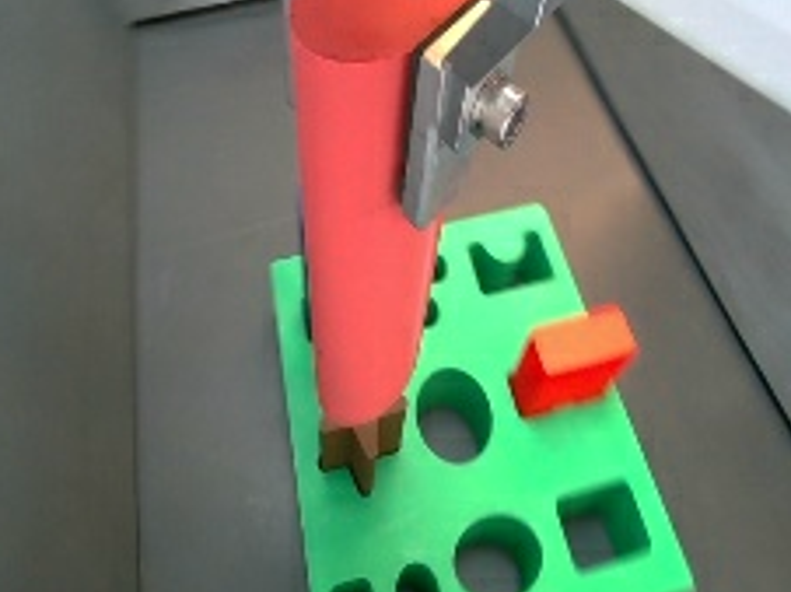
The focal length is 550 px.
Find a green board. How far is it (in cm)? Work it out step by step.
Location: (498, 544)
Endpoints: (297, 482), (626, 411)
Size in pixels = sqrt((626 - 297)^2 + (482 - 411)^2) = 337 px
True size: about 22.8 cm
Distance from the camera = focal length * true size / size in pixels = 550 * 22.8 / 337 = 37.2 cm
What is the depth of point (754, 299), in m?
0.452
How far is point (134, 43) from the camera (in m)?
0.628
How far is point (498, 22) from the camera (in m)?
0.119
